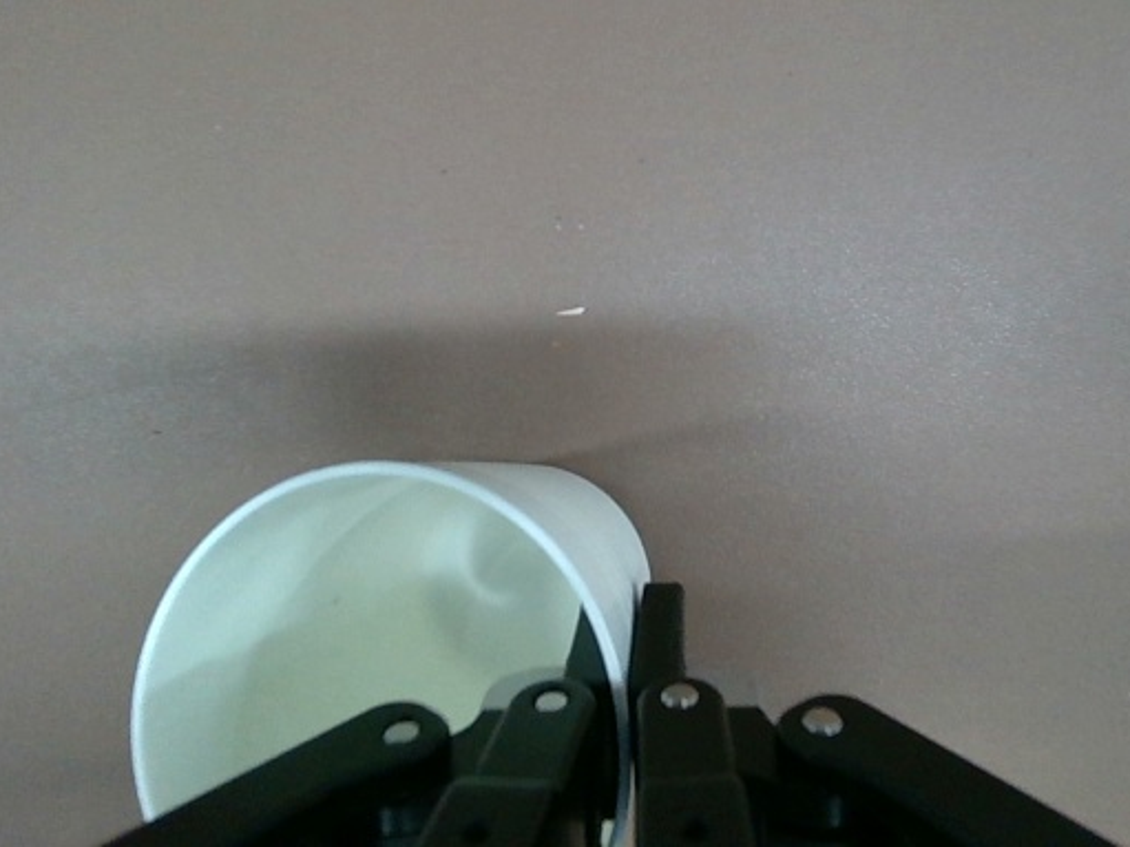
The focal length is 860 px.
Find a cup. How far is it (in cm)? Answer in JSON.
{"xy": [372, 582], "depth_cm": 18.1}
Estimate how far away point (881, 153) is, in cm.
20.8
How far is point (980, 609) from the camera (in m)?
0.204
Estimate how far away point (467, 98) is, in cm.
20.7
